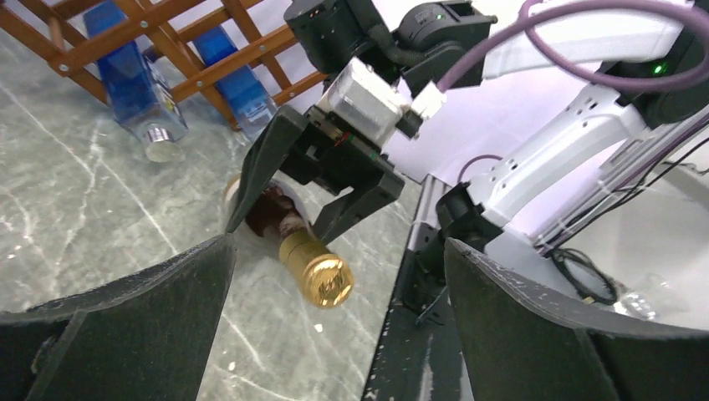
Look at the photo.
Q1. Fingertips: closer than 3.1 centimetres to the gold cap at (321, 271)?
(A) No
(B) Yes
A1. A

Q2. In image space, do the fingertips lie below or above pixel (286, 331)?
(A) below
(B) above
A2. B

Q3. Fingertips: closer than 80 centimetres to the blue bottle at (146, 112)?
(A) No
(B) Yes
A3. B

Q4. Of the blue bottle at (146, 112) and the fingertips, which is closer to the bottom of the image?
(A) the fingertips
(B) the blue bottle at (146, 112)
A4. A

